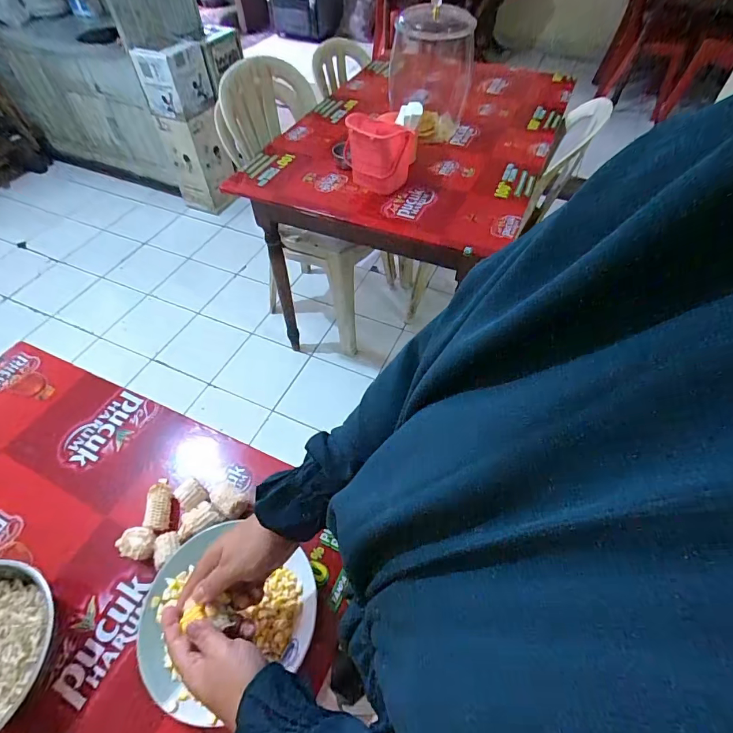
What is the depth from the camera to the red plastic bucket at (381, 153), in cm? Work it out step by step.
Edge pixels: (385, 112), (385, 195)
Real size across the view ≈ 21.8 cm
Size in the image = 195 - 112 = 83 px
Focal length ≈ 410 px
Depth = focal length · real size / size in the image = 410 · 21.8 / 83 = 107.7 cm
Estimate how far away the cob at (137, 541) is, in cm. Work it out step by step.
Edge pixels: (114, 543), (154, 543)
Real size across the view ≈ 5.4 cm
Size in the image = 154 - 114 = 40 px
Depth = focal length · real size / size in the image = 410 · 5.4 / 40 = 55.4 cm
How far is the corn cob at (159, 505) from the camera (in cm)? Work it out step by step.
Edge pixels: (163, 478), (156, 532)
Real size across the view ≈ 8.0 cm
Size in the image = √((163 - 156)² + (532 - 478)²) = 54 px
Depth = focal length · real size / size in the image = 410 · 8.0 / 54 = 60.7 cm
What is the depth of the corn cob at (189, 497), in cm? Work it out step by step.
Edge pixels: (178, 508), (207, 490)
Real size across the view ≈ 4.8 cm
Size in the image = √((207 - 178)² + (508 - 490)²) = 34 px
Depth = focal length · real size / size in the image = 410 · 4.8 / 34 = 57.9 cm
